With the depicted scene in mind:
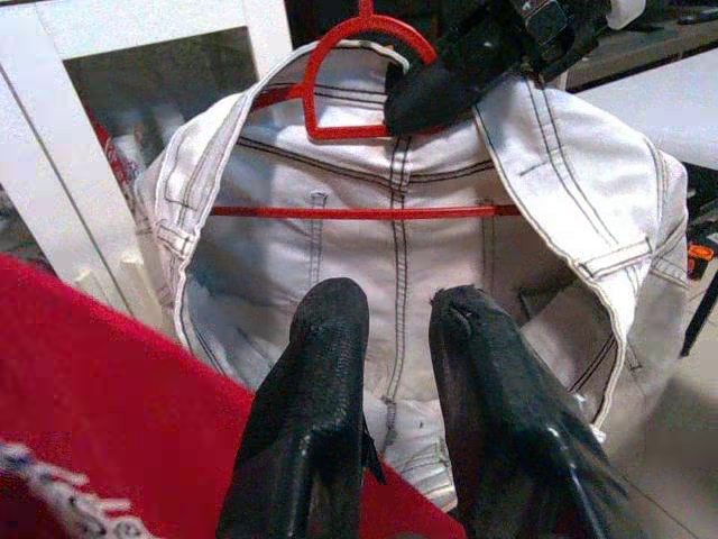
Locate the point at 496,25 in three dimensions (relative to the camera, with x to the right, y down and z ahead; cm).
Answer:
(6.1, -11.2, 20.7)

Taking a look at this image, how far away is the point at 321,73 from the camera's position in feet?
0.850

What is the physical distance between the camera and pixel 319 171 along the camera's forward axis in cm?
28.5

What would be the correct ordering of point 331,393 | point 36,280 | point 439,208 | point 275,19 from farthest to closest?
point 275,19 > point 439,208 > point 36,280 > point 331,393

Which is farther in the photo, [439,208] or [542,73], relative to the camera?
[439,208]

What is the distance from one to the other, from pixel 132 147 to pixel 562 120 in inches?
26.00

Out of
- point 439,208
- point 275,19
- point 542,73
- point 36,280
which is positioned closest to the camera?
point 36,280

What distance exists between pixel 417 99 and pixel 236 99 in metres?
0.102

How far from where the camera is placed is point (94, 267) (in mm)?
668

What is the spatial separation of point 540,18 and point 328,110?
123 millimetres

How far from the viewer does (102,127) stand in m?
0.625

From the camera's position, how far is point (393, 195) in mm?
283

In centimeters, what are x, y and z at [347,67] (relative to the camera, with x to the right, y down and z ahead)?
(-0.9, -11.4, 25.7)

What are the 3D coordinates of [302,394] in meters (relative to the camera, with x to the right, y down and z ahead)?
(-0.009, 0.017, 0.064)

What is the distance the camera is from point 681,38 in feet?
3.160

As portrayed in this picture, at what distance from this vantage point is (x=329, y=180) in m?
0.287

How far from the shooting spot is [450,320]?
8.6cm

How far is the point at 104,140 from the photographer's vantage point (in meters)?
0.622

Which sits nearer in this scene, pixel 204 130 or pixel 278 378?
pixel 278 378

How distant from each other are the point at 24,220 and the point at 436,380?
68.5 cm

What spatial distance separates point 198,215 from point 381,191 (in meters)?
0.110

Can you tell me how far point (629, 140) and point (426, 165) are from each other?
10.4 centimetres
